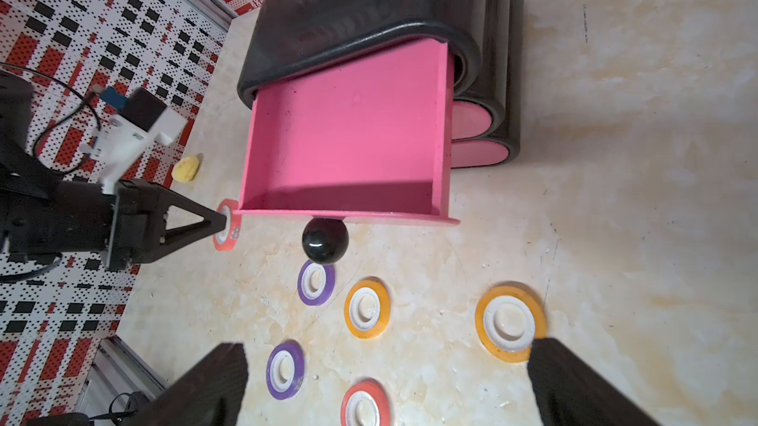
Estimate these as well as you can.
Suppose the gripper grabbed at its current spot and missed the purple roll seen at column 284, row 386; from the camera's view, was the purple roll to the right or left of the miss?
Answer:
left
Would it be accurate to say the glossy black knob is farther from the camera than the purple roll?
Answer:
no
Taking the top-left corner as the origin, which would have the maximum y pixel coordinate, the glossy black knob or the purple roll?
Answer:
the purple roll
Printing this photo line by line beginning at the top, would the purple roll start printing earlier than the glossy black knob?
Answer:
no
